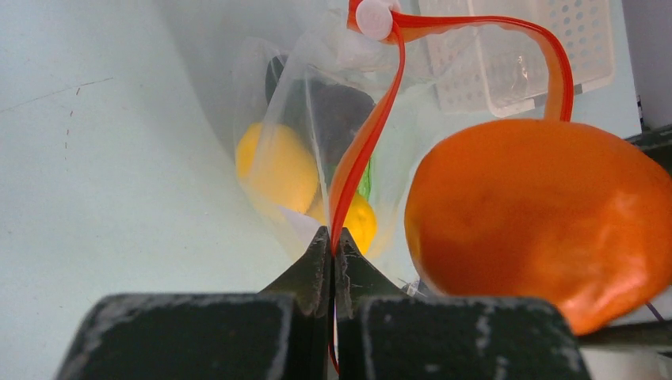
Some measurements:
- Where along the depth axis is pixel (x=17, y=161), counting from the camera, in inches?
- 10.4 in from the camera.
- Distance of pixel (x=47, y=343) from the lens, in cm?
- The camera is 28.1 cm from pixel (x=47, y=343).
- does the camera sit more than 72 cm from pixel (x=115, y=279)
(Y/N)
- N.
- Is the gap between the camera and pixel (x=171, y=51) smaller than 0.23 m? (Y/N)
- N.
